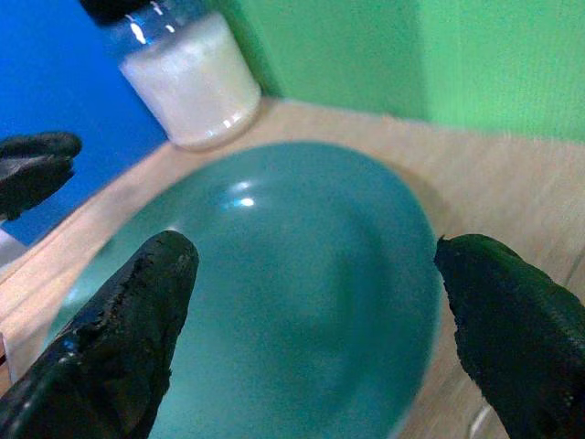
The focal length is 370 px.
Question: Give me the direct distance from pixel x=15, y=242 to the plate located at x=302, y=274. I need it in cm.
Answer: approx. 36.1 centimetres

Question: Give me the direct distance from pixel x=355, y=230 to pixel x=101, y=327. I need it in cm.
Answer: approx. 16.5 centimetres

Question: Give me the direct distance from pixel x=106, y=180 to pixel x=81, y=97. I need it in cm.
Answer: approx. 9.1 centimetres

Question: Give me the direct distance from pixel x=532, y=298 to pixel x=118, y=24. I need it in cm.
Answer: approx. 33.6 centimetres

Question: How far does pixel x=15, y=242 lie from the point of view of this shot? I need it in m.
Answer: approx. 0.402 metres

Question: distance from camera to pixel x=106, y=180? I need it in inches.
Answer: approx. 16.4 inches

